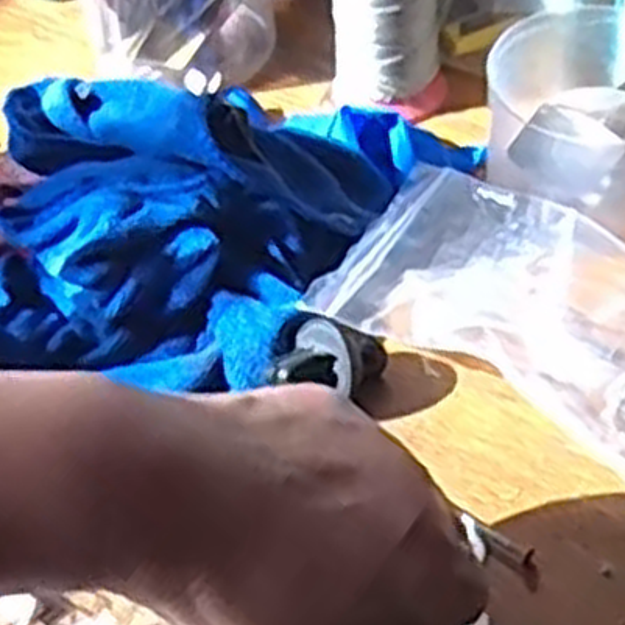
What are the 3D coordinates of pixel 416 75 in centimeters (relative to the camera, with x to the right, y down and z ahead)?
(5.0, -11.3, 56.3)

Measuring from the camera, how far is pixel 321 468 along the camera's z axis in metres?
0.31

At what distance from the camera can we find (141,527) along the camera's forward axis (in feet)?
0.92

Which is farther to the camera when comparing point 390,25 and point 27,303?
point 390,25

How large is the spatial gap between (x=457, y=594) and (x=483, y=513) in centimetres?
9.7

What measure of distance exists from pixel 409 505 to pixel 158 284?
17.2 cm

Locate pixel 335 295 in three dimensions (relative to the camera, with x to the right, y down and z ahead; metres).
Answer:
(0.009, -0.007, 0.453)

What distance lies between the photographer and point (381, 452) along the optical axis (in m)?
0.33

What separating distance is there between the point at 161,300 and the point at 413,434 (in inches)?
4.21

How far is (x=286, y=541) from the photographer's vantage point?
0.29m

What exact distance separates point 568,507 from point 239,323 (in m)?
0.14

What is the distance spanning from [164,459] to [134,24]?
0.35m

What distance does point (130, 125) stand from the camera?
478 millimetres

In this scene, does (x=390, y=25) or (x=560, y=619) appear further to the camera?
(x=390, y=25)

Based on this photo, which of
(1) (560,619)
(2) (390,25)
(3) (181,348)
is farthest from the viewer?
(2) (390,25)

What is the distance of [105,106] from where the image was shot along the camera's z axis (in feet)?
1.60

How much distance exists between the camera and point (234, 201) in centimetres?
45.5

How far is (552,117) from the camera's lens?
1.572ft

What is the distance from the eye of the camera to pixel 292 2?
2.179 ft

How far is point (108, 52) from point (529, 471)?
308 mm

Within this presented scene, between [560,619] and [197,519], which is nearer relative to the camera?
[197,519]

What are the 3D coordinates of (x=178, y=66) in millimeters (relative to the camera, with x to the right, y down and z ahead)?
(-67, -123, 591)

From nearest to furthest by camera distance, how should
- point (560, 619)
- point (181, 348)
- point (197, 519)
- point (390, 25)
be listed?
1. point (197, 519)
2. point (560, 619)
3. point (181, 348)
4. point (390, 25)
